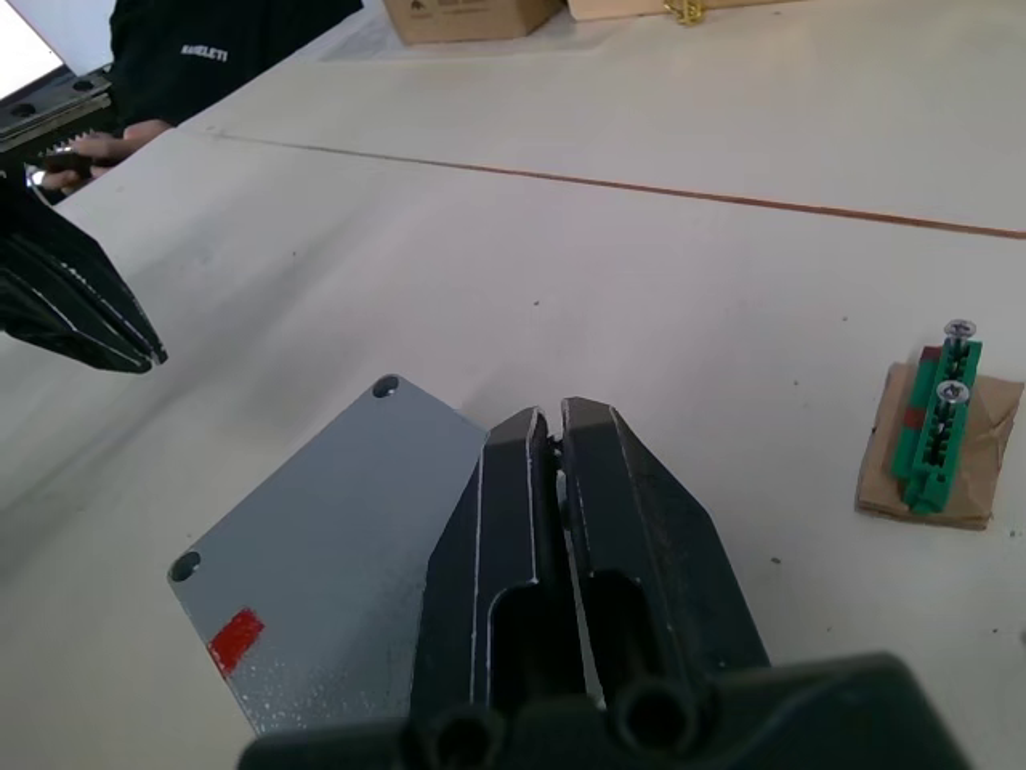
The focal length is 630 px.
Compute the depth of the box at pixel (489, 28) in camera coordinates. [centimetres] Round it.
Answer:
48
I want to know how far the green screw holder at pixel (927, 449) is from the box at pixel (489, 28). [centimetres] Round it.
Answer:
46
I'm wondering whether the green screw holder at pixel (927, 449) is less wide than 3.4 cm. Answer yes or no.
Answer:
yes
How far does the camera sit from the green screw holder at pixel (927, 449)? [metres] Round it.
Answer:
0.15
